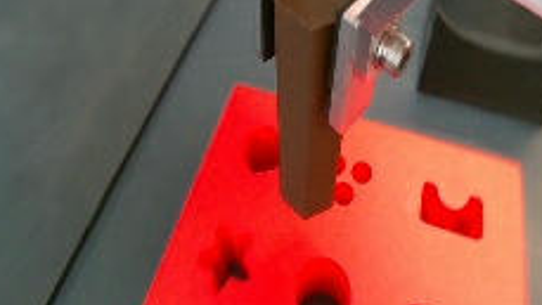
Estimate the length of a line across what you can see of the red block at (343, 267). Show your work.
Physical size ~ 23.9 cm
Edge pixels: (162, 267), (526, 267)
Apparent size = 526 - 162 = 364 px
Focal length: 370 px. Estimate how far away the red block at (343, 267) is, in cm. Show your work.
Distance = focal length * physical size / apparent size = 370 * 23.9 / 364 = 24.3 cm
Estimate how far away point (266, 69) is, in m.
0.40
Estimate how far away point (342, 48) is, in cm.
11.6
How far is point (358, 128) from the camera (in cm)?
29.3
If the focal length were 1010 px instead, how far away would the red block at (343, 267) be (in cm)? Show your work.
Distance = focal length * physical size / apparent size = 1010 * 23.9 / 364 = 66.3 cm
